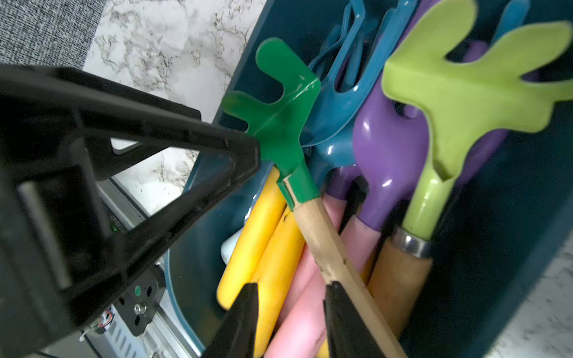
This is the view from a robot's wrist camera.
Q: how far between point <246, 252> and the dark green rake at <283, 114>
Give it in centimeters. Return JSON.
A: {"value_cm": 8.6}
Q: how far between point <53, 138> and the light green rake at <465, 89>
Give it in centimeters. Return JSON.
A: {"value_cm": 14.0}
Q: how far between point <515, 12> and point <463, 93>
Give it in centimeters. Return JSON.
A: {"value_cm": 5.1}
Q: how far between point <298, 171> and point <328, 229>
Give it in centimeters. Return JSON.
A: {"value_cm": 3.2}
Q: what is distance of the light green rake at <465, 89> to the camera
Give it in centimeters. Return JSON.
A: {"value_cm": 9.2}
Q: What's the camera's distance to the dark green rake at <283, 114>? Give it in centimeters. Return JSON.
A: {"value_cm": 11.7}
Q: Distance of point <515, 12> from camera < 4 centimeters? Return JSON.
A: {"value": false}
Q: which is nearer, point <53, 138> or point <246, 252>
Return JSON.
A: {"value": "point <53, 138>"}
